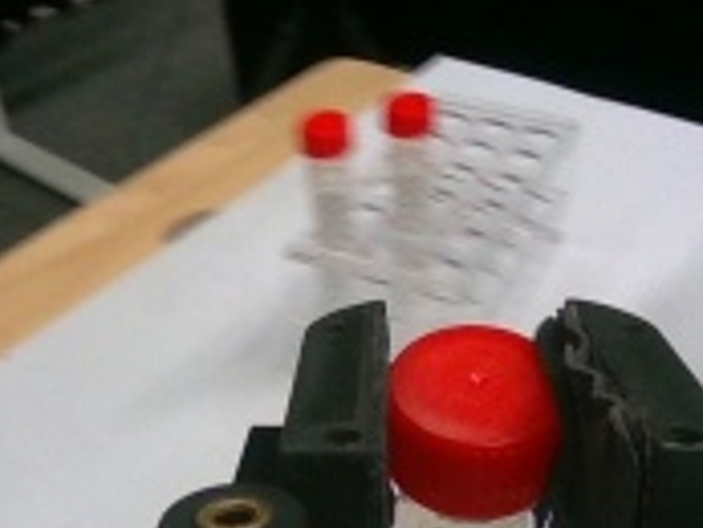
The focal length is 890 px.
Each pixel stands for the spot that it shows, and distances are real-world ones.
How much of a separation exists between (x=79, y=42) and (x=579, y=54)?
1.480m

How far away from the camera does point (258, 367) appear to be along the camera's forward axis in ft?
1.373

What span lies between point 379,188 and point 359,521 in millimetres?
344

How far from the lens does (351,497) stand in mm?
74

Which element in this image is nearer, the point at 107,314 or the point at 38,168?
the point at 107,314

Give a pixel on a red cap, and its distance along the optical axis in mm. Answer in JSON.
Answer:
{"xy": [473, 424], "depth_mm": 86}

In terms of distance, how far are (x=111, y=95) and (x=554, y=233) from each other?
1.720 meters

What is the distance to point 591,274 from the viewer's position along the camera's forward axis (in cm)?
46.4

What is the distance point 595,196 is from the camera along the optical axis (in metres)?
0.522

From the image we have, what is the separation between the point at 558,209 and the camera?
49.3 cm

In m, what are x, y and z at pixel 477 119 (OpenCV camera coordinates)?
(0.065, -0.072, 0.455)

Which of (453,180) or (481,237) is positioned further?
(453,180)

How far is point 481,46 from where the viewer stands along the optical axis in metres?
1.412

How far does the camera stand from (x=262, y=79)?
1651 mm

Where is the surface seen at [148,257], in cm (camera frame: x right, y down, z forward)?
(-11.9, -0.3, 53.0)

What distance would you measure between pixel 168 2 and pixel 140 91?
21.27 inches

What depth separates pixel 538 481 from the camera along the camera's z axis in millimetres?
88

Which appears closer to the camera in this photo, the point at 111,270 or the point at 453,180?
the point at 453,180
